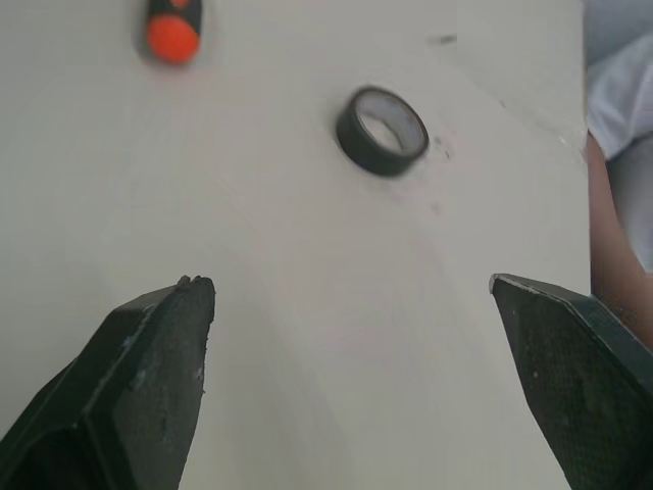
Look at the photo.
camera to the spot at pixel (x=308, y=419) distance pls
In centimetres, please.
12.8 centimetres
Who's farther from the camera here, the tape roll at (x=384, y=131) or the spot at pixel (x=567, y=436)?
the tape roll at (x=384, y=131)
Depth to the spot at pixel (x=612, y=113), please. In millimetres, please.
541 millimetres
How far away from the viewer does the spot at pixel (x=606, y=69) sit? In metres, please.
0.539 metres
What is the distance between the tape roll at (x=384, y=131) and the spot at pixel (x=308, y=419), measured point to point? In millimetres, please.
154 millimetres
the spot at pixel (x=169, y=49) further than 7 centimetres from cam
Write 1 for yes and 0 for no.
1
